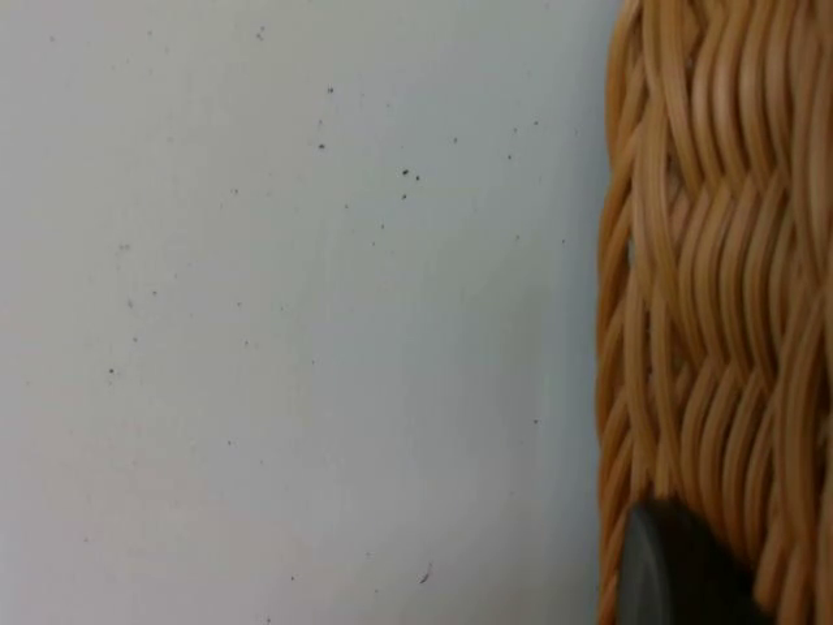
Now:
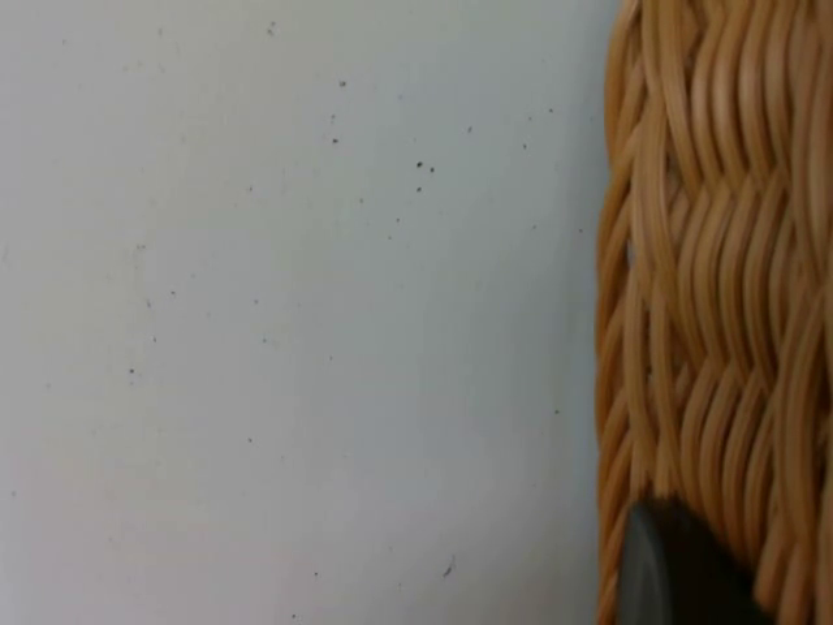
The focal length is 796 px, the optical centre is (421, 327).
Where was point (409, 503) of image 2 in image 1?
[390, 510]
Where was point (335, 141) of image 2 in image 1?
[321, 146]
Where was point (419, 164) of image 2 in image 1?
[405, 172]
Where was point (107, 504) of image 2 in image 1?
[83, 506]
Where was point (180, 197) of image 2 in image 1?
[165, 198]
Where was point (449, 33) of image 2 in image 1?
[438, 42]
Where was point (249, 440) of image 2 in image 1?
[229, 444]
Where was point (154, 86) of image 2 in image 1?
[141, 87]
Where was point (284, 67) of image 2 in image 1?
[272, 71]
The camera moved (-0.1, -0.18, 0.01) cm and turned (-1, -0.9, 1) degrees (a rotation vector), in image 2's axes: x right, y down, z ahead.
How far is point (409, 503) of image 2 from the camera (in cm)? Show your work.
Same point in image 1: (390, 510)
Lens distortion: small
Corrected for the turn = (390, 510) rotated by (1, 0.9, -1) degrees = (406, 496)
Shift in y = 496 - 503 = -7 px, too small to triangulate
Depth by eye ~ 19.5 cm
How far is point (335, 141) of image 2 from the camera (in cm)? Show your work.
Same point in image 1: (321, 146)
Lens distortion: small
Corrected for the turn = (321, 146) rotated by (1, 0.9, -1) degrees = (330, 133)
Shift in y = 133 - 141 = -8 px, too small to triangulate
Depth by eye ~ 17.5 cm
